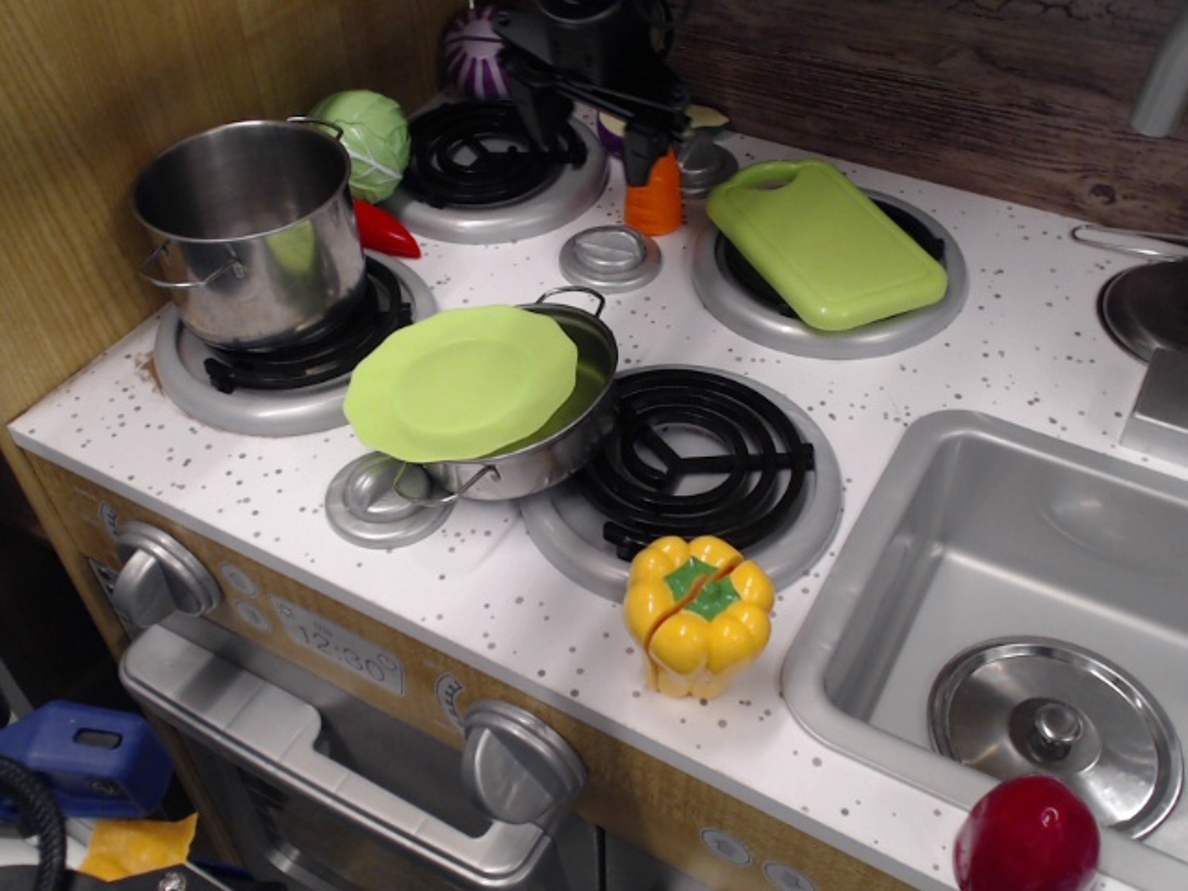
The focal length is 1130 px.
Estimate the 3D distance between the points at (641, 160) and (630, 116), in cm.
2.1
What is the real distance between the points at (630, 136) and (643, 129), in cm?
0.7
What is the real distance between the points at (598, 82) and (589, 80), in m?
0.005
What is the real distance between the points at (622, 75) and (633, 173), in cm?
5.2
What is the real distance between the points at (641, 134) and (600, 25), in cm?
6.1
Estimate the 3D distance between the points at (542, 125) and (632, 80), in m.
0.073
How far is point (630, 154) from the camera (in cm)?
52.6
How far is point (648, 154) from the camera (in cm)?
51.8
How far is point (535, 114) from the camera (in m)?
0.546
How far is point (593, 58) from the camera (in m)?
0.483
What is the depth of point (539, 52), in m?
0.509
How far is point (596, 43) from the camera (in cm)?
47.3
